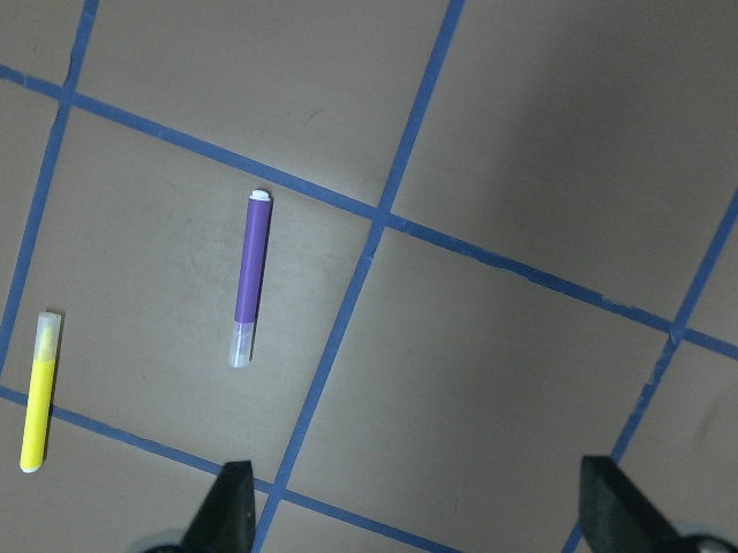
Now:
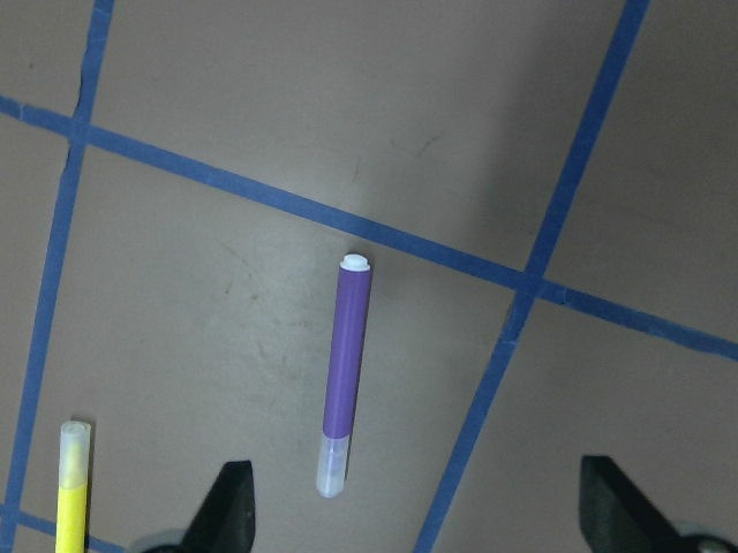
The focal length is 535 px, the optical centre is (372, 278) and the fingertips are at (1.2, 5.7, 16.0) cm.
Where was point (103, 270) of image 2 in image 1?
[78, 198]
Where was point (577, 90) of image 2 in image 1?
[410, 83]
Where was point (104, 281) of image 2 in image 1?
[78, 206]
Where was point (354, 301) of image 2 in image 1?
[258, 221]
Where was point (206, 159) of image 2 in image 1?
[158, 120]
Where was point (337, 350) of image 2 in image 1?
[245, 258]
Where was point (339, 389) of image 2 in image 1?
[246, 286]
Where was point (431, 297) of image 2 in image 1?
[314, 224]
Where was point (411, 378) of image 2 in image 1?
[299, 283]
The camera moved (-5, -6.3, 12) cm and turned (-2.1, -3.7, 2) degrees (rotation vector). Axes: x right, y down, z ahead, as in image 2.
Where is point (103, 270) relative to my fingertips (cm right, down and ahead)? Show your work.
Same point in image 1: (78, 198)
Lens distortion: small
Corrected for the turn = (78, 198) rotated by (2.1, 3.7, -2) degrees = (117, 190)
Shift in y = 190 − 270 = -80 px
Pixels from centre = 190 − 278 = -88 px
Depth = (focal length × move down − pixels from centre × move ahead) / shift = (535 × (-6.3) − (-88) × 12) / (-80) = (-3370.5 − (-1056)) / (-80) = -2314.5 / (-80) = 28.9 cm
Right of the camera = (x − centre x) × depth / focal length = (103 − 372) × 28.9 / 535 = -14.5 cm
Down from the camera = (y − centre y) × depth / focal length = (270 − 278) × 28.9 / 535 = -0.4 cm
From the fingertips = (right, down, depth) − fingertips = (-14.5, -0.4, 28.9) − (1.2, 5.7, 16.0) = (-15.7, -6.1, 12.9) cm
Between the fingers? no
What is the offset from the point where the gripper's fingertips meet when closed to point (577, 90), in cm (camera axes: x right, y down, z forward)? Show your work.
Same point in image 1: (410, 83)
Lens distortion: small
Corrected for the turn = (410, 83) rotated by (2.1, 3.7, -2) degrees = (438, 57)
Shift in x = 438 − 577 = -139 px
Pixels from centre = 438 − 372 = 66 px
Depth = (focal length × move right − pixels from centre × move ahead) / shift = (535 × (-5) − 66 × 12) / (-139) = (-2675 − 792) / (-139) = -3467 / (-139) = 24.9 cm
Right of the camera = (x − centre x) × depth / focal length = (577 − 372) × 24.9 / 535 = 9.5 cm
Down from the camera = (y − centre y) × depth / focal length = (90 − 278) × 24.9 / 535 = -8.7 cm
From the fingertips = (right, down, depth) − fingertips = (9.5, -8.7, 24.9) − (1.2, 5.7, 16.0) = (8.3, -14.4, 8.9) cm
Between the fingers? no
